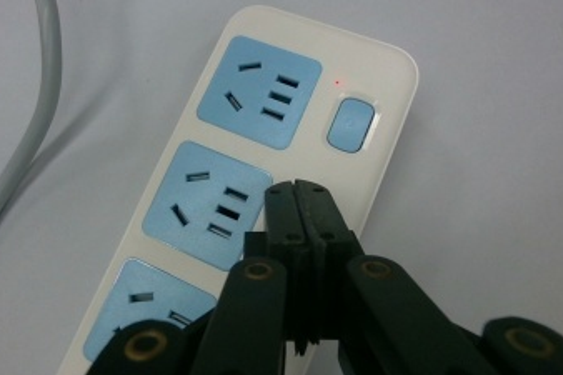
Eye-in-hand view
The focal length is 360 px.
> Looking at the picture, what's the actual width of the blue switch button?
Probably around 1.1 cm.
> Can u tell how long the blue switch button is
Estimated 1.7 cm.
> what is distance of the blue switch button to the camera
Estimated at 11.6 cm.
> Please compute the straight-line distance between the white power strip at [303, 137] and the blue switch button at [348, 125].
Around 1.5 cm, point to point.
